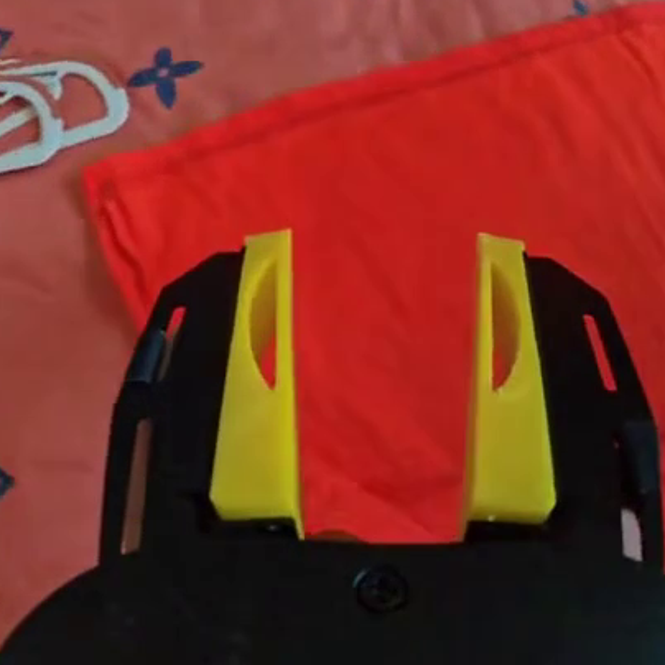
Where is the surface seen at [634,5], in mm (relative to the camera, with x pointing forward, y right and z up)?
(245, 233, 239)

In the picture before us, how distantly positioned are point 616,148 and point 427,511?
9.05 inches

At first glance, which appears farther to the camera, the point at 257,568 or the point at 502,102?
the point at 502,102

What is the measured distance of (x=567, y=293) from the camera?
3.69 inches

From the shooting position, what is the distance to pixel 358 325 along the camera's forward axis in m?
0.217

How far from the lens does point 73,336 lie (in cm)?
21.1

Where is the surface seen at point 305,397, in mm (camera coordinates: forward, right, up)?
(217, -13, -30)

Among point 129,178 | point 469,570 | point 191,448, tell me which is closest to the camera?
point 469,570

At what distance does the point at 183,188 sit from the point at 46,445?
146mm

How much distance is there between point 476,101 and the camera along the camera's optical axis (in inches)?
9.17

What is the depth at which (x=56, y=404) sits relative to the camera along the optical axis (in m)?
0.208

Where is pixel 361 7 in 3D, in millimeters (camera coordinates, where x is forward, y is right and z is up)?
(241, 16, 201)

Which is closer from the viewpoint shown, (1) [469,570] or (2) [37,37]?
(1) [469,570]

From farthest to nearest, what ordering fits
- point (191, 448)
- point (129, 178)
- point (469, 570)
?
point (129, 178)
point (191, 448)
point (469, 570)

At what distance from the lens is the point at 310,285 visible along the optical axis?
218 mm

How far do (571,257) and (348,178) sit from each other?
0.126 metres

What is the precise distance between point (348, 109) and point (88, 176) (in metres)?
0.142

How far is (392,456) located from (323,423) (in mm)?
35

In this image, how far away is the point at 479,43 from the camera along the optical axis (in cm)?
24.0

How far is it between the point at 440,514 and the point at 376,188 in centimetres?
16.1

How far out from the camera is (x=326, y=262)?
0.220 meters

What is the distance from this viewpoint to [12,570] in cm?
19.7

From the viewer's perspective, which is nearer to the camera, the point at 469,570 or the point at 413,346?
the point at 469,570
